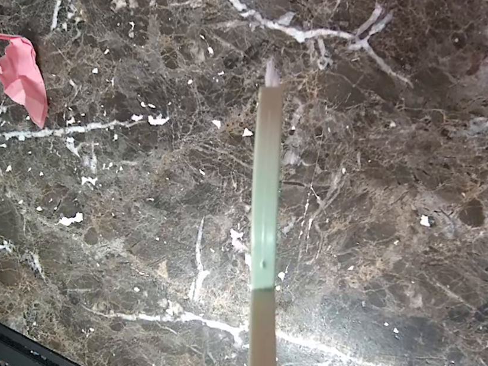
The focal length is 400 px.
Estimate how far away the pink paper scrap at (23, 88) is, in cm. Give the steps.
True size ≈ 8.6 cm
Endpoints: (8, 35), (32, 120)
Apparent size = sqrt((32 - 8)^2 + (120 - 35)^2) = 88 px
Distance = focal length * true size / apparent size = 400 * 8.6 / 88 = 39.1 cm
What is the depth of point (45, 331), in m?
0.43
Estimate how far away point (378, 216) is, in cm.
29.3
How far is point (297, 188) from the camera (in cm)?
31.3
